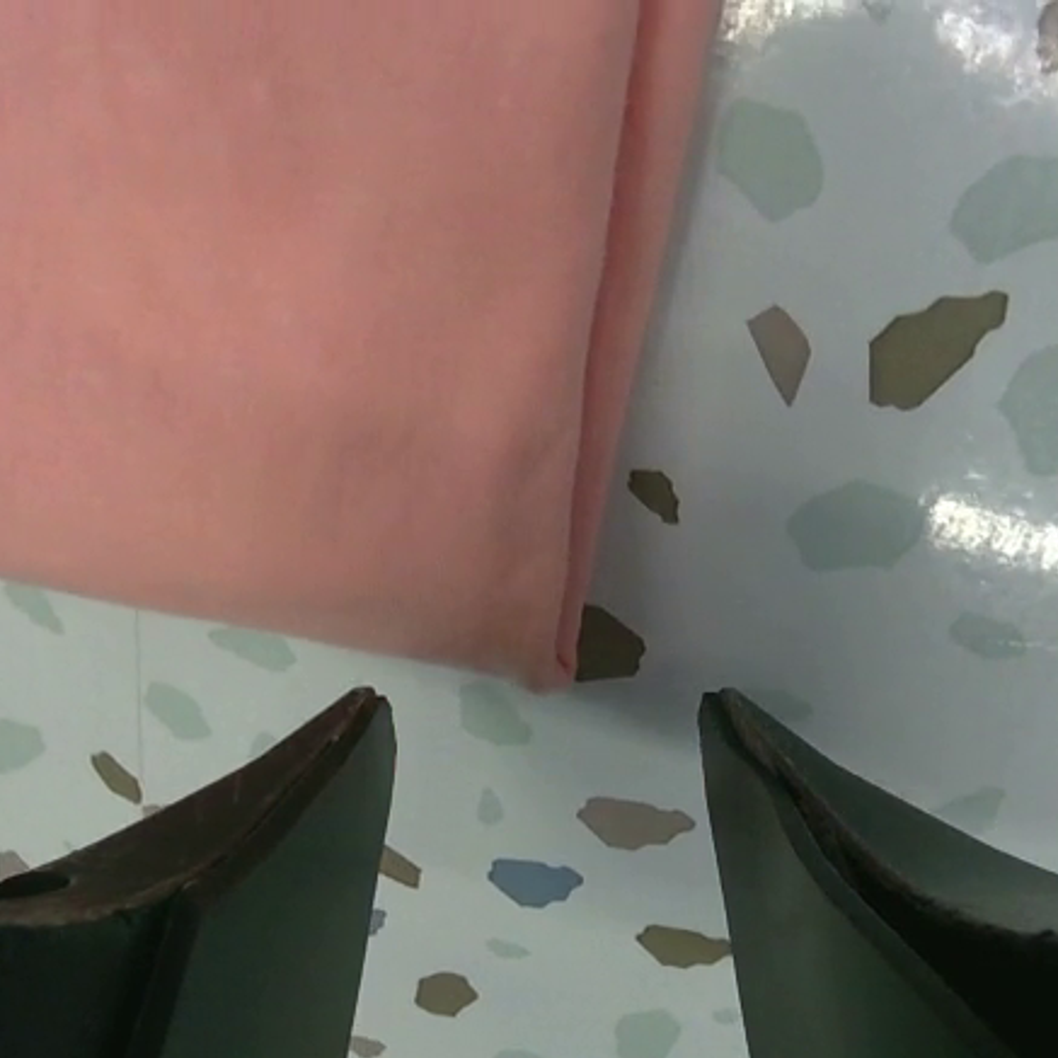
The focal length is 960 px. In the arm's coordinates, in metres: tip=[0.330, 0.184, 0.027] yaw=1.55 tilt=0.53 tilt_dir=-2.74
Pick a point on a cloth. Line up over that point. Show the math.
Cloth: pixel (211, 308)
Going straight down, the gripper lands at: (548, 699)
Error right in the image ≈ -0.042 m
Error up in the image ≈ 0.061 m
Image right, in the arm's axes = (cos(yaw), sin(yaw)) = (cos(1.55), sin(1.55)) = (0.021, 1.000)
Image up, in the arm's axes = (-sin(yaw), cos(yaw)) = (-1.000, 0.021)
Move = error right × image right + error up × image up = -0.042 × (0.021, 1.000) + 0.061 × (-1.000, 0.021) = (-0.062, -0.041) m
New position = tip + move = (0.330, 0.184) + (-0.062, -0.041) = (0.268, 0.143) m
Distance to move = √((-0.062)² + (-0.041)²) = 0.074 m
Lined up before moving (within 0.02 m)? 0.074 ≥ 0.02, so no
